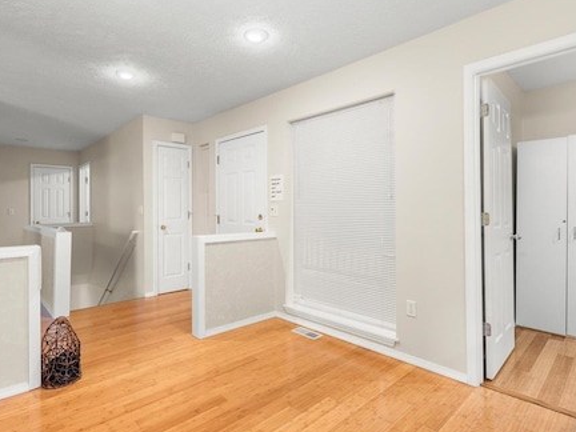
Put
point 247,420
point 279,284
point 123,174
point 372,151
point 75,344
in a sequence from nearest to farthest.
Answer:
point 247,420
point 75,344
point 372,151
point 279,284
point 123,174

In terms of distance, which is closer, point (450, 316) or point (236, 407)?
point (236, 407)

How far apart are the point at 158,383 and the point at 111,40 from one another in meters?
2.50

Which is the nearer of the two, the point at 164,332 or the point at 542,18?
the point at 542,18

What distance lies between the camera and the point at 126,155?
16.0ft

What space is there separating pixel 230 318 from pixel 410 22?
2887 millimetres

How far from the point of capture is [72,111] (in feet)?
13.6

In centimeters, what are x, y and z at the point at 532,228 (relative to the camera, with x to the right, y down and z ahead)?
(237, 11, 341)

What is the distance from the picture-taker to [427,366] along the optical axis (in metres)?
2.53

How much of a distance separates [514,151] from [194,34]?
3313mm

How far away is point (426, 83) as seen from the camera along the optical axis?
2.48m

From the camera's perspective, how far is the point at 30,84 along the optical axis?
10.5 feet

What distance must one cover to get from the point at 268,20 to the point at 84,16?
47.8 inches

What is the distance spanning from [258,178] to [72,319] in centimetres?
252

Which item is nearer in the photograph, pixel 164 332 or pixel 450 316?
pixel 450 316

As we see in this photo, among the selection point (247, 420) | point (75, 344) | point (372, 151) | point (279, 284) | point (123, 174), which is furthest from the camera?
point (123, 174)

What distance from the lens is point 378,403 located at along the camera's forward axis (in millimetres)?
2095

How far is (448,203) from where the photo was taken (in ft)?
7.89

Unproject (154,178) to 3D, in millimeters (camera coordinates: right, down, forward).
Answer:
(-1868, -534, 4467)

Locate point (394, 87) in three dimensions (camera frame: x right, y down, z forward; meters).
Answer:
(0.83, -1.03, 2.66)

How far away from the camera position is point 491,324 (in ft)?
7.94

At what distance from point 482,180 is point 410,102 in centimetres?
77

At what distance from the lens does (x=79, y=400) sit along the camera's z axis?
2.03 metres
